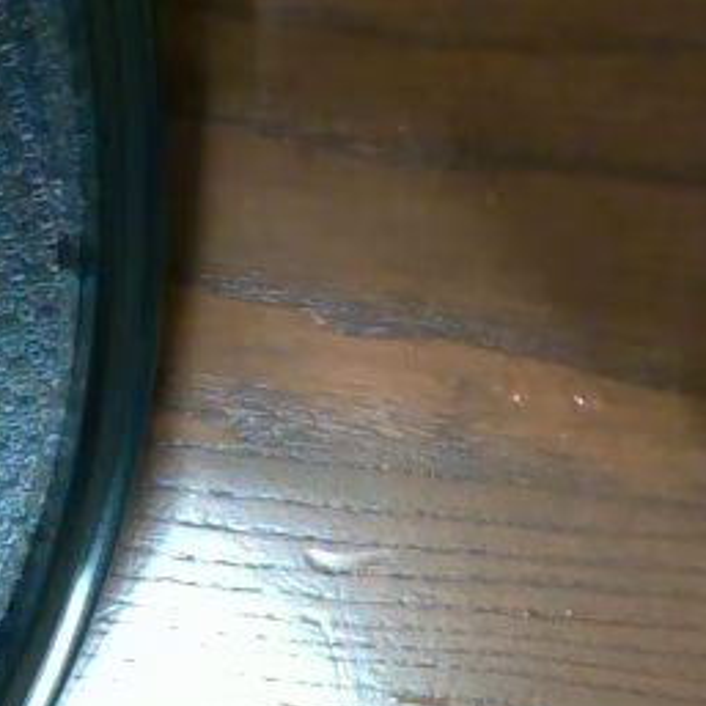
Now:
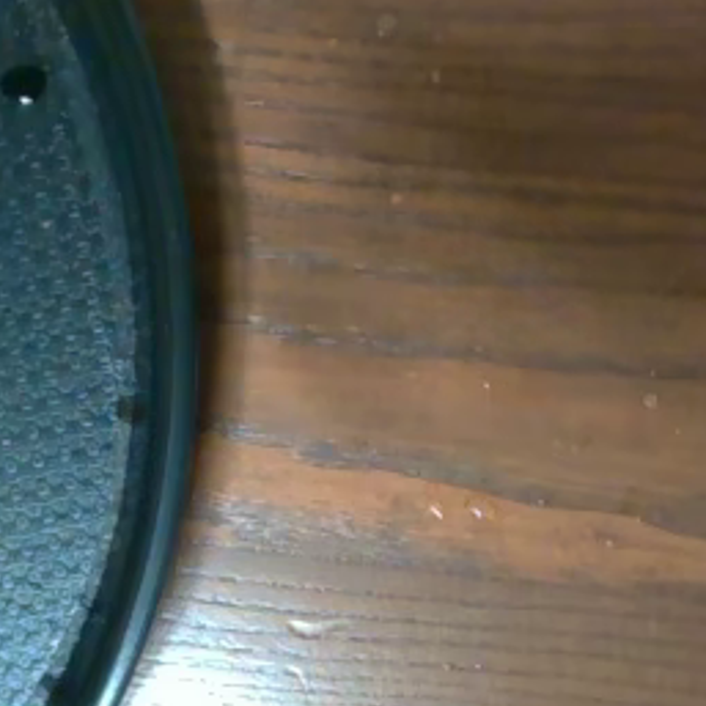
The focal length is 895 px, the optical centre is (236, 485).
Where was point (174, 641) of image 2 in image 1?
[150, 577]
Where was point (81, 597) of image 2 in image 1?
[20, 520]
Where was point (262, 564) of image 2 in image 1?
[270, 473]
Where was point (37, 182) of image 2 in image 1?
out of view
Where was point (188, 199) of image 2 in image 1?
out of view
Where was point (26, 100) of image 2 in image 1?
out of view
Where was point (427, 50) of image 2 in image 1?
out of view
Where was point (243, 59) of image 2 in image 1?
out of view
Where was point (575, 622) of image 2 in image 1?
out of view
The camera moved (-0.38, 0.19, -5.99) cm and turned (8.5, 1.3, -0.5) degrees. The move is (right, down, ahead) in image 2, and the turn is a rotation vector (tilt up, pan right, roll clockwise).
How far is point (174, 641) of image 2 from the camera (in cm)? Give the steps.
Same point in image 1: (150, 577)
Lens distortion: small
Corrected for the turn = (150, 577) rotated by (-8.5, -1.3, 0.5) degrees = (125, 714)
Shift in y = 714 - 641 = 73 px
Pixels from centre = 714 - 485 = 229 px
Depth = (focal length · move down - pixels from centre · move ahead) / shift = (895 · 0.19 - 229 · (-5.99)) / 73 = (170.05 - (-1371.71)) / 73 = 1541.76 / 73 = 21.1 cm
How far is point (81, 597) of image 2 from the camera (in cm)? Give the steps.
Same point in image 1: (20, 520)
Lens distortion: small
Corrected for the turn = (20, 520) rotated by (-8.5, -1.3, 0.5) degrees = (-6, 653)
Shift in x = -6 - 81 = -87 px
Pixels from centre = -6 - 236 = -242 px
Depth = (focal length · move right - pixels from centre · move ahead) / shift = (895 · (-0.38) - (-242) · (-5.99)) / (-87) = (-340.1 - 1449.58) / (-87) = -1789.68 / (-87) = 20.6 cm
